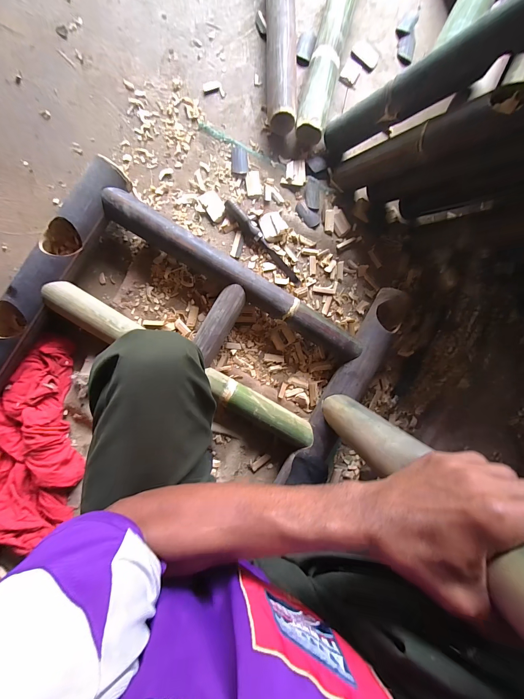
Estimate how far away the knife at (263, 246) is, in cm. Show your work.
Edges: (225, 201), (295, 284)
Physical size across the view ≈ 24.8 cm
Size in pixels = √((295 - 225)² + (284 - 201)²) = 109 px
Focal length ≈ 270 px
Depth = focal length · physical size / size in pixels = 270 · 24.8 / 109 = 61.4 cm
